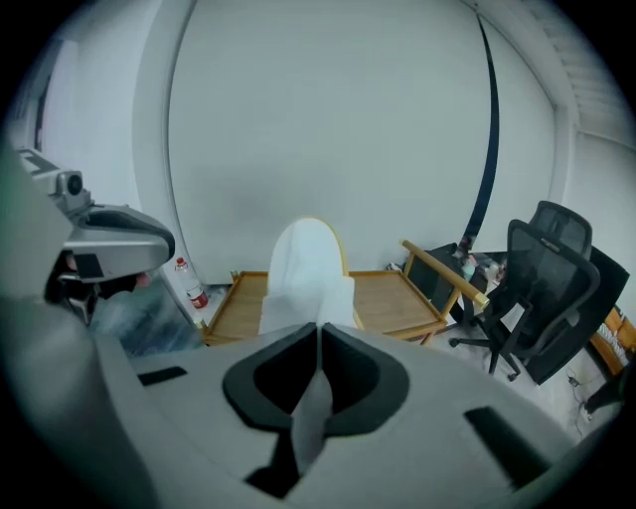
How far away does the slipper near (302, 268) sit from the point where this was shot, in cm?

That's 13.9 cm.

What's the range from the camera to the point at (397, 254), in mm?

Close to 802 mm.

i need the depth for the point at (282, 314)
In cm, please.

It's roughly 12.2 cm from the lens.

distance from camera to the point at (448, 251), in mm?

I'd say 654 mm.

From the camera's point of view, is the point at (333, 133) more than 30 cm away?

yep

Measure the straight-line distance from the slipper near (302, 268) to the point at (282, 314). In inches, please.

1.8 in

